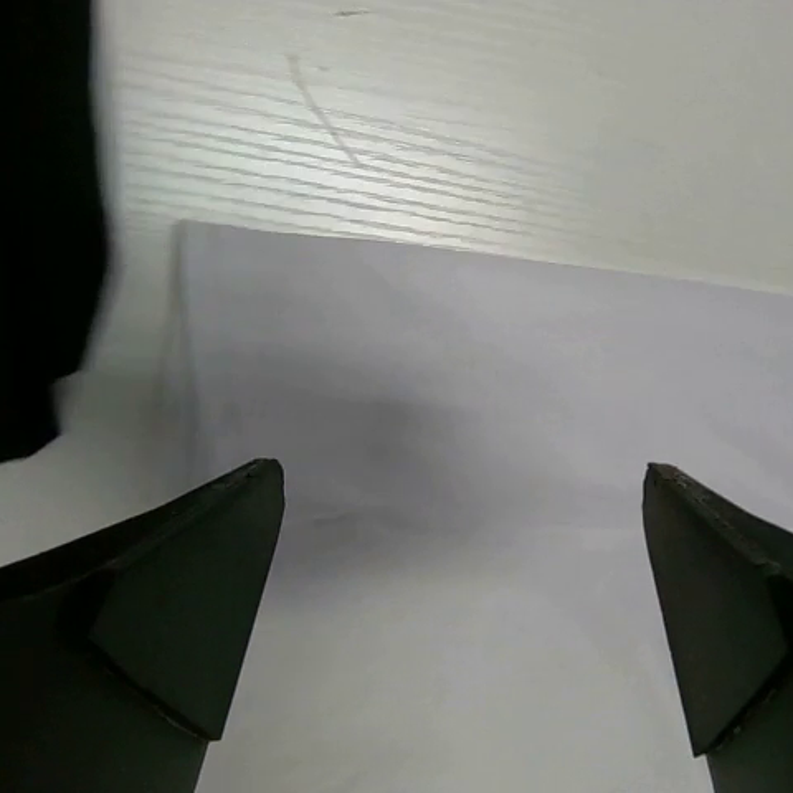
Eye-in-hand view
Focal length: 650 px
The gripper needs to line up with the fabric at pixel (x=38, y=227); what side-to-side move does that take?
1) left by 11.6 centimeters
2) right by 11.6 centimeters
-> 1
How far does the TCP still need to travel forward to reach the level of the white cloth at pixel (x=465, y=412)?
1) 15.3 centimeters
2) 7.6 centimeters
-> 2
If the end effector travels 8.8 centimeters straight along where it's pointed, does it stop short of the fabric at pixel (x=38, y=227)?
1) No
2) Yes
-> 1
